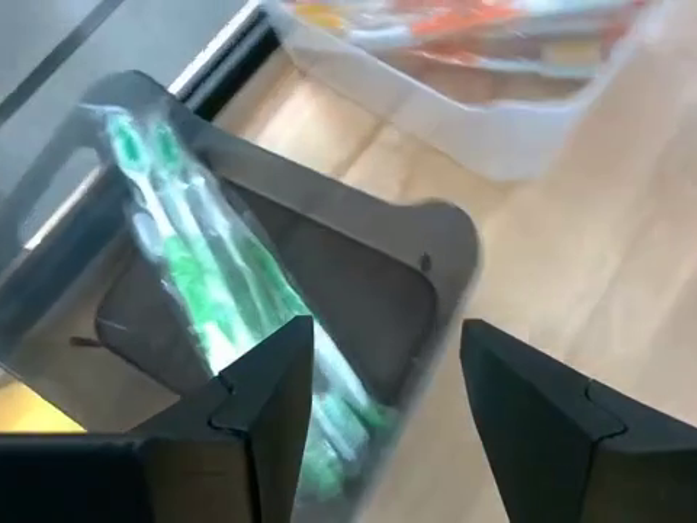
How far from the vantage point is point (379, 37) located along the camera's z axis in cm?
26.1

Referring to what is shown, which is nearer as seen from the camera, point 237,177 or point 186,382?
point 186,382

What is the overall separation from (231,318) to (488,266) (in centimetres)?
13.3

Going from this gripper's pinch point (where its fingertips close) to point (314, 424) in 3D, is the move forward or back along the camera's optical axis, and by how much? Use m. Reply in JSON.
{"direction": "forward", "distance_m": 0.100}

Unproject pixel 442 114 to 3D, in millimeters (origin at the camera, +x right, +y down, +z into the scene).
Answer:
(45, -72, 229)

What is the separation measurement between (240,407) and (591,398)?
51 mm

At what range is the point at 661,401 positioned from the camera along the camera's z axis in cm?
21.6

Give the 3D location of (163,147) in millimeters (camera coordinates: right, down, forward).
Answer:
(-88, -54, 222)

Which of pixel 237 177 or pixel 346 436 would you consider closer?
pixel 346 436

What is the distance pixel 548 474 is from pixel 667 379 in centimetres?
19.2

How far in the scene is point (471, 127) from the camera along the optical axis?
0.718 ft

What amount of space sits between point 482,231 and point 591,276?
0.06 metres

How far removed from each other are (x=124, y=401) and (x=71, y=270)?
0.270 feet

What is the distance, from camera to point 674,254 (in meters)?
0.23

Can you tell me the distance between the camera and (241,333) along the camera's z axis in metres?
0.20

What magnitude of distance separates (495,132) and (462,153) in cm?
3.9

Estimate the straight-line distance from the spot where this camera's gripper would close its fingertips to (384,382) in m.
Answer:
0.13

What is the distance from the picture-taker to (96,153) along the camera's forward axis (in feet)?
0.76

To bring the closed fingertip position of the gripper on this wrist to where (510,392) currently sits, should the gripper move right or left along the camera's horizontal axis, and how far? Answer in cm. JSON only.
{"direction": "right", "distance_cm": 1.8}

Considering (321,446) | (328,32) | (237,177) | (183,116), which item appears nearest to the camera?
(321,446)

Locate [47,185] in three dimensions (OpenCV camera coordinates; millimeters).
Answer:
(-141, -36, 218)

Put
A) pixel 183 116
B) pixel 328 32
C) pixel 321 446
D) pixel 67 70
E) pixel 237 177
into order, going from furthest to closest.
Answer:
pixel 67 70 > pixel 237 177 > pixel 328 32 > pixel 183 116 > pixel 321 446

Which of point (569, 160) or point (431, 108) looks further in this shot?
point (569, 160)

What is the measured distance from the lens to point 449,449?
223 millimetres

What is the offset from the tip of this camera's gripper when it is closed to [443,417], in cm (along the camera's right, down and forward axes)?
(3.7, 5.6, 11.8)

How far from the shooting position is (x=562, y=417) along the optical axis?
0.214ft

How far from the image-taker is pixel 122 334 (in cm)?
26.1
